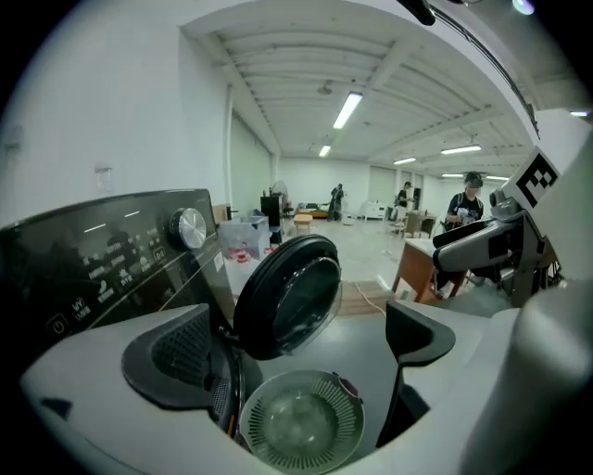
Between point (x=355, y=243) and point (x=179, y=288), the one closer to the camera is point (x=179, y=288).
Given point (x=387, y=138) and point (x=193, y=185), the farther one from the lens is point (x=387, y=138).
The Euclidean distance from point (x=179, y=288) to point (x=387, y=138) measures 4.83 m.
Point (x=301, y=129) is more remote from the camera than point (x=328, y=313) by 2.72 m.
Looking through the camera, point (x=390, y=263) is about 2.21 m away.
